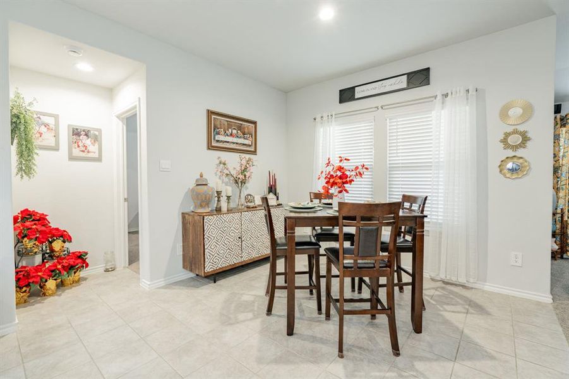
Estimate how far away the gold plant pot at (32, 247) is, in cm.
266.7
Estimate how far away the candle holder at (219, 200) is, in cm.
329.7
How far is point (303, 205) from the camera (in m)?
2.400
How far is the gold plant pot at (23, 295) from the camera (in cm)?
246.7
